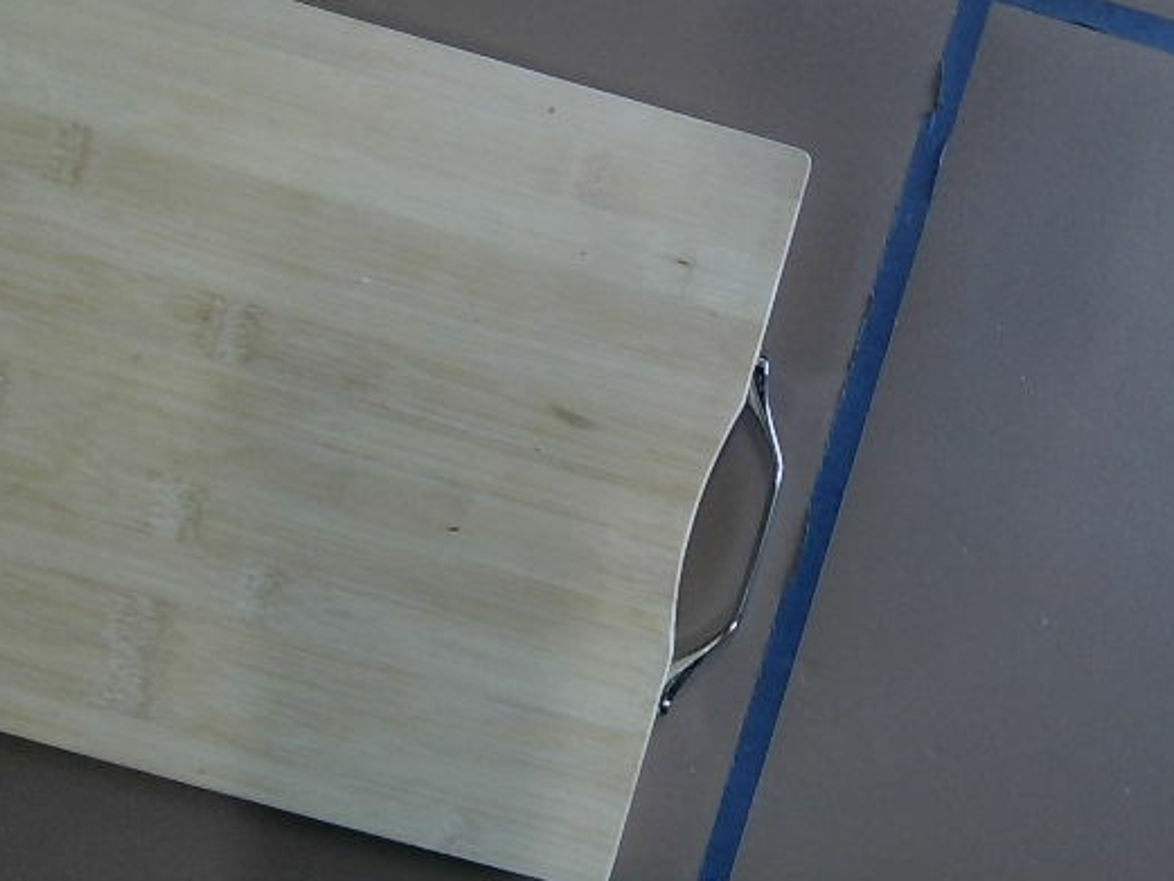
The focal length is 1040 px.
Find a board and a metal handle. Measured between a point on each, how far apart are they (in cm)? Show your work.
Board: at (381, 321), depth ~ 32.0 cm
Metal handle: at (756, 404), depth ~ 33.3 cm
Offset across the image ~ 11.8 cm
Depth offset = 33.3 - 32.0 = 1.3 cm
Total distance = sqrt(offset across the image**2 + depth offset**2) = sqrt(11.8**2 + 1.3**2) = 11.9 cm
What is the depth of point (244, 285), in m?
0.319
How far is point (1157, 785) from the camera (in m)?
0.341
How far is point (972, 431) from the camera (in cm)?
33.7
